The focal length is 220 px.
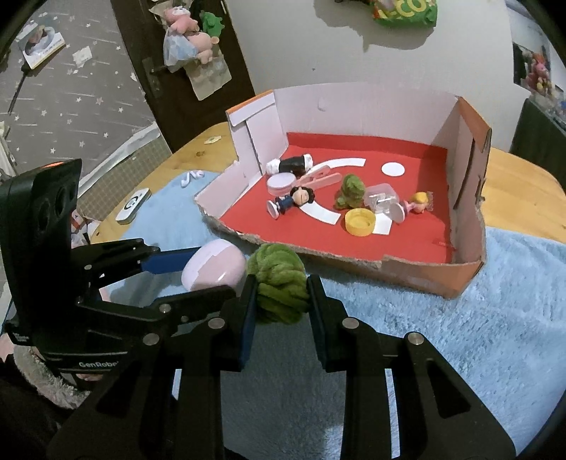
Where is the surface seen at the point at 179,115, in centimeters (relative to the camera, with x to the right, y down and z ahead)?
(-58.9, -63.9, 105.7)

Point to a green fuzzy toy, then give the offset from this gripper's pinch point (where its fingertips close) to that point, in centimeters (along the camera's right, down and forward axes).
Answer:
[279, 283], offset (-0.2, -0.7, -2.1)

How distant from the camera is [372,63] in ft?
2.91

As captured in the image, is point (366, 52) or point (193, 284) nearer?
point (193, 284)

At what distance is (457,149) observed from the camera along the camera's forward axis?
197mm

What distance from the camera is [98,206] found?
783mm

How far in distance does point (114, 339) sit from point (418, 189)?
30.6 centimetres

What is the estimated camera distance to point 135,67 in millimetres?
714

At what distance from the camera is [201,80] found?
41.91 inches

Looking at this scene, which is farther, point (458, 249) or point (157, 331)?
point (458, 249)

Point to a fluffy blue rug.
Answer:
[478,336]

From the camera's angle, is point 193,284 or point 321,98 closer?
point 193,284

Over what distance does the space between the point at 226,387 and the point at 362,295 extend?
13.4cm

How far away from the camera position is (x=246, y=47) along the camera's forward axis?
1.18 metres

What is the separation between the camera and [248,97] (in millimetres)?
1452

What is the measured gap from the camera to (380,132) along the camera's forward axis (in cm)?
26.8

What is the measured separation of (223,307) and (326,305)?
4.6cm

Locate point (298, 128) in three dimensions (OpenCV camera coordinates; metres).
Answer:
(0.028, -0.159, 0.333)

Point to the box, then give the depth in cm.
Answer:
(460, 276), 10.7 cm

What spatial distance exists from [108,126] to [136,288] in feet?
3.14
